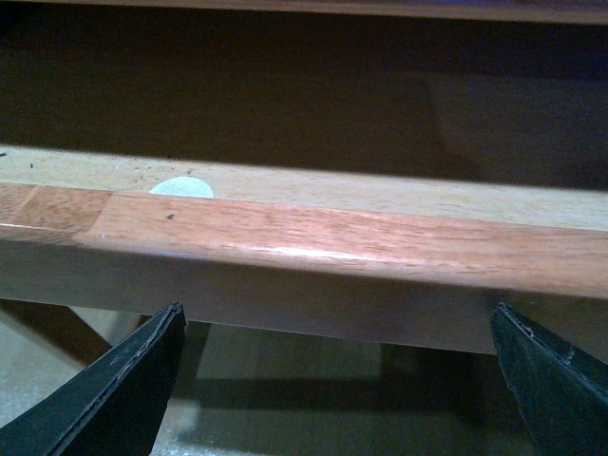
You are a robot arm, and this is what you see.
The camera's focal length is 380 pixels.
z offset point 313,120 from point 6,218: 65 mm.
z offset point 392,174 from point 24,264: 34 mm.
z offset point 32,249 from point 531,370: 26 mm.
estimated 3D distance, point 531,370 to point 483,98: 144 mm.
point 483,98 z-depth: 185 mm.
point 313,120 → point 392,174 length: 48 mm.
